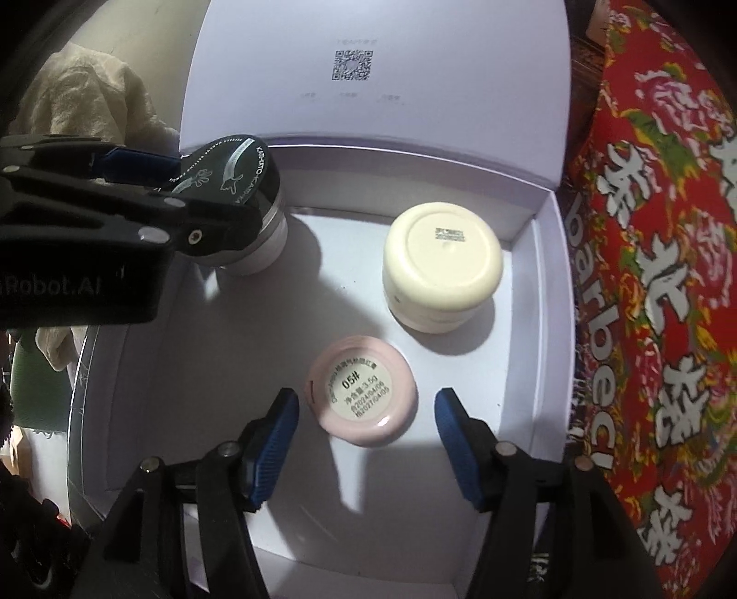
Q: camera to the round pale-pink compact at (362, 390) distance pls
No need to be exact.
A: 12 centimeters
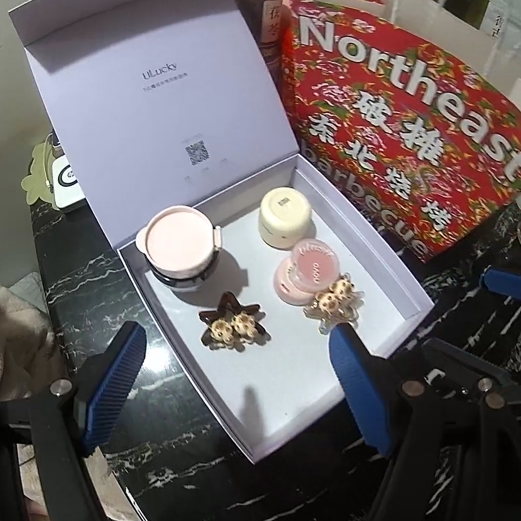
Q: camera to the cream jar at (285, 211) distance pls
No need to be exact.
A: 30 centimeters
